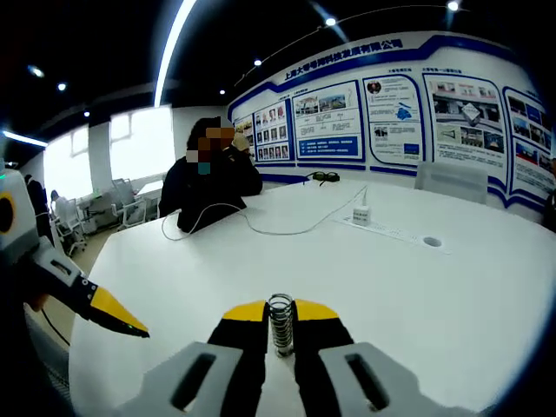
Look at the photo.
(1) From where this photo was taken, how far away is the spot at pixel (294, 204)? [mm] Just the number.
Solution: 584
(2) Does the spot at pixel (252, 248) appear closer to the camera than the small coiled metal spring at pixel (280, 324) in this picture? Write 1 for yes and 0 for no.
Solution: 0
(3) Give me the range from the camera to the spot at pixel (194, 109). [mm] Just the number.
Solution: 3757
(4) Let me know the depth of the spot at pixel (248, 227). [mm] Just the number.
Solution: 431
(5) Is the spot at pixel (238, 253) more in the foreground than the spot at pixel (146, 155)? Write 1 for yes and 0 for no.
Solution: 1
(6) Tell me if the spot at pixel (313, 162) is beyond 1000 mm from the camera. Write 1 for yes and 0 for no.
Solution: 1
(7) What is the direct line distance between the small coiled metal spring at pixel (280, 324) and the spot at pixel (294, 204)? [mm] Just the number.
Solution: 489
